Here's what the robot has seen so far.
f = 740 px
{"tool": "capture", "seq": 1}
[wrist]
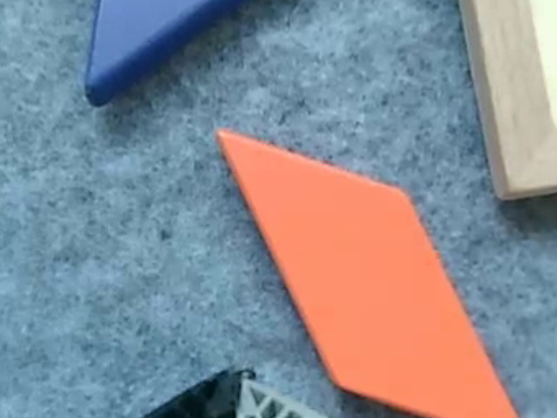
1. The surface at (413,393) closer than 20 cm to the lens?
yes
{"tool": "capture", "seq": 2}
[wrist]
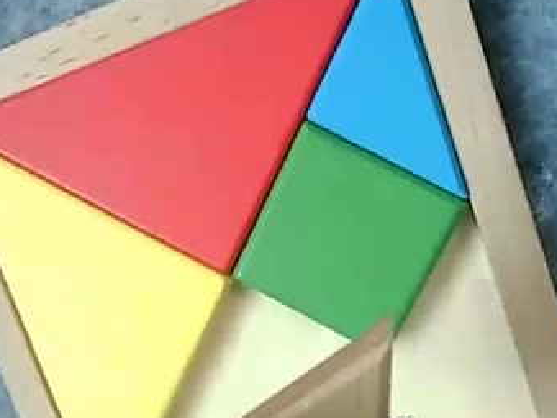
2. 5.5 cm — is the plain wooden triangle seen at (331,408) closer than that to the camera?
no
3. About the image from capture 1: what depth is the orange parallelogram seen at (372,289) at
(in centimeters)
12.2 cm
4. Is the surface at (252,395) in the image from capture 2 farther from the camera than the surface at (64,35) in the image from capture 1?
yes
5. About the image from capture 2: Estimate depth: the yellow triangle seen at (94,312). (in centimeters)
16.2 cm
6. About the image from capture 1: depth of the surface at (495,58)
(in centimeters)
12.7 cm
